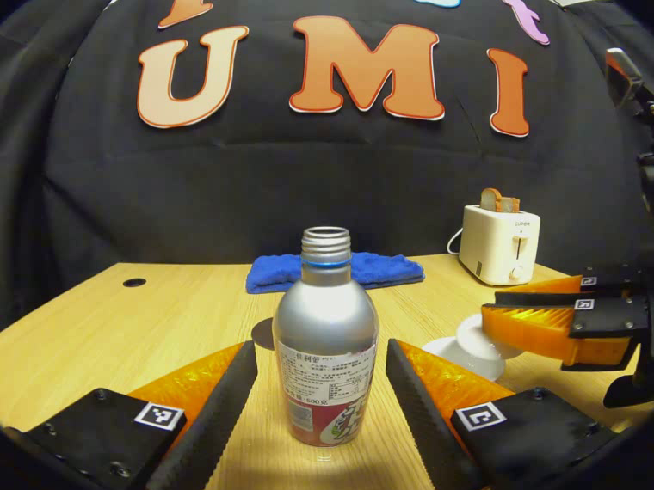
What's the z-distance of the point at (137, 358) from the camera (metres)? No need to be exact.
0.25 m.
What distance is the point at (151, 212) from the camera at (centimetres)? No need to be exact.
The point at (151, 212) sits about 56 cm away.
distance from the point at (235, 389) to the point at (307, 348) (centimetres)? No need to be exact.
My estimate is 4 cm.
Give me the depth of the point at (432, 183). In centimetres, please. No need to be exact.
That's 60 cm.
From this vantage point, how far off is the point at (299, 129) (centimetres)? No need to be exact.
It's about 52 cm away.
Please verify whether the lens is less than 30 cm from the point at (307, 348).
yes
